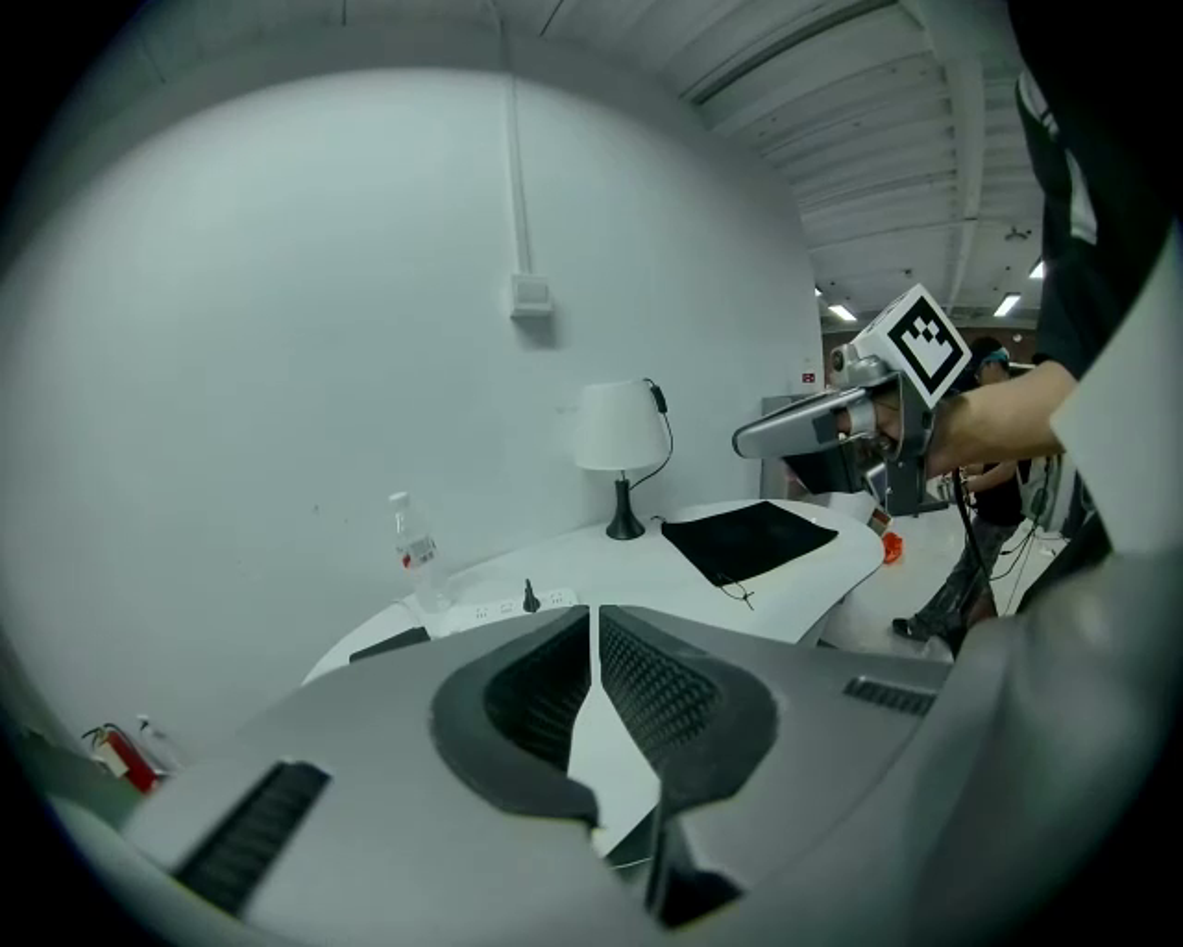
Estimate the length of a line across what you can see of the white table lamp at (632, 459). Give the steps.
Real size ~ 17.8 cm
Endpoints: (580, 465), (666, 456)
Size in pixels = sqrt((666 - 580)**2 + (465 - 456)**2) = 86 px
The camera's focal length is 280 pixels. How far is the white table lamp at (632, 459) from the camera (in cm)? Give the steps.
Distance = focal length * real size / size in pixels = 280 * 17.8 / 86 = 58.0 cm
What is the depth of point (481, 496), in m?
0.587
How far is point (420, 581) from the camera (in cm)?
41.4
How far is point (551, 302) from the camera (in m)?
0.581
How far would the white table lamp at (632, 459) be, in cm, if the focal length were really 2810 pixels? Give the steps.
Distance = focal length * real size / size in pixels = 2810 * 17.8 / 86 = 581.6 cm
